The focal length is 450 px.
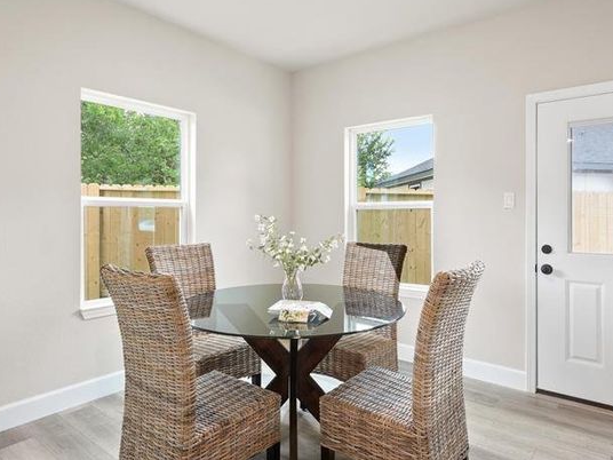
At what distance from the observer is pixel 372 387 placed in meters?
1.91

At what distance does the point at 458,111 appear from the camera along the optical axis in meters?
3.25

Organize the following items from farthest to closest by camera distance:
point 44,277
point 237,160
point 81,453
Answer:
1. point 237,160
2. point 44,277
3. point 81,453

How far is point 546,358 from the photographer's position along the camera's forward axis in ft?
9.51

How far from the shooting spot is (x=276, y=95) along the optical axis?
4.21 metres

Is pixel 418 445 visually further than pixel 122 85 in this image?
No

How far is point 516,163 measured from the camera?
2.98 meters

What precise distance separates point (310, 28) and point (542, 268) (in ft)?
7.76

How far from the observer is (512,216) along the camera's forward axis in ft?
9.86

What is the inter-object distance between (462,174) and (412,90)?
2.62 ft

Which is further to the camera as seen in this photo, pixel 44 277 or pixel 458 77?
pixel 458 77

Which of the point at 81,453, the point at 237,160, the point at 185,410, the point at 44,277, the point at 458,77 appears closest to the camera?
the point at 185,410

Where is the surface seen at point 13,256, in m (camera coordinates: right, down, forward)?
(-1.64, 0.15, 2.59)

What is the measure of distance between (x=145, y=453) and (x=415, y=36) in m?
3.24

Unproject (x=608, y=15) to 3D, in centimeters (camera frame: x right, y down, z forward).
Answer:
(183, -130, 262)

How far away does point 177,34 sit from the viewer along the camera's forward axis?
132 inches

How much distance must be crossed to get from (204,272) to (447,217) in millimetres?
1807

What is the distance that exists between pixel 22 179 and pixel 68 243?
0.45 metres

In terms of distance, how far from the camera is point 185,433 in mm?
1530

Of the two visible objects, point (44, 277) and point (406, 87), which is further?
point (406, 87)

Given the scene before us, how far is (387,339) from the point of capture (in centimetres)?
255

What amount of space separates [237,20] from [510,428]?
317cm

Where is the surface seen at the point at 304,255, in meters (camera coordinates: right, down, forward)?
(0.00, 0.12, 2.19)
